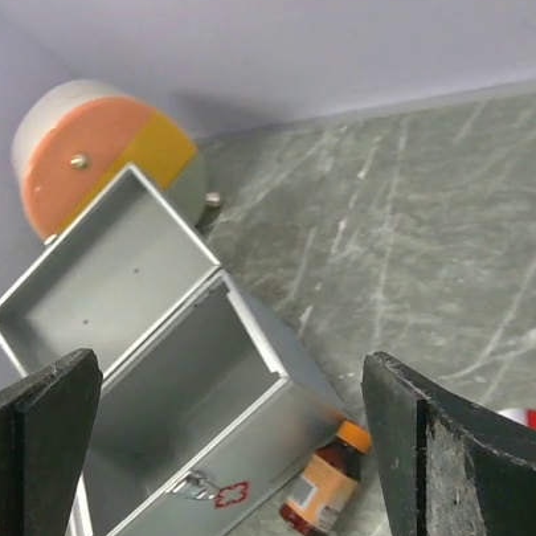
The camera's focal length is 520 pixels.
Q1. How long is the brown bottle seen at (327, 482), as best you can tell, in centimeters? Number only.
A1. 9.8

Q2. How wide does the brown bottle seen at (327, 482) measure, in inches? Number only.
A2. 1.6

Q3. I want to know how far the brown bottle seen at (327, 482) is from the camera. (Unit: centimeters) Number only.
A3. 42.7

